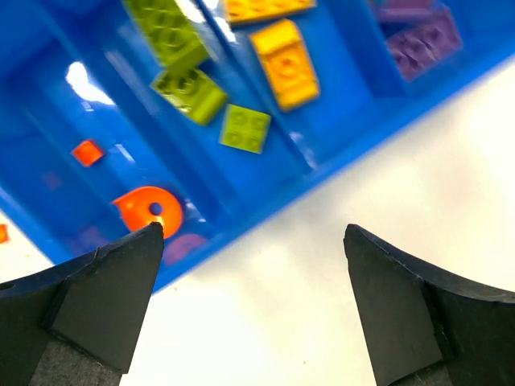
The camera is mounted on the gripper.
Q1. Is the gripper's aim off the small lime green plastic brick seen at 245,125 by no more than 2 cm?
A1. no

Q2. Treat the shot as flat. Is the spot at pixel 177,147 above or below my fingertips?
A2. above

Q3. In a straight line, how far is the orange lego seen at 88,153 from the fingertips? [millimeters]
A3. 181 mm

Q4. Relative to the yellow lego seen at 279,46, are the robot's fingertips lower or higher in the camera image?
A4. lower

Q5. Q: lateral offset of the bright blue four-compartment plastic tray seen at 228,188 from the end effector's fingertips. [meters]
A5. left by 0.027 m

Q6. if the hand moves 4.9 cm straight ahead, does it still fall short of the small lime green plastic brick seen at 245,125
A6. yes

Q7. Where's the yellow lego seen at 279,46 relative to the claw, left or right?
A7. right

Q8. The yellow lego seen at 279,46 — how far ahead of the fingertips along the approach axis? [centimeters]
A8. 14.6 cm

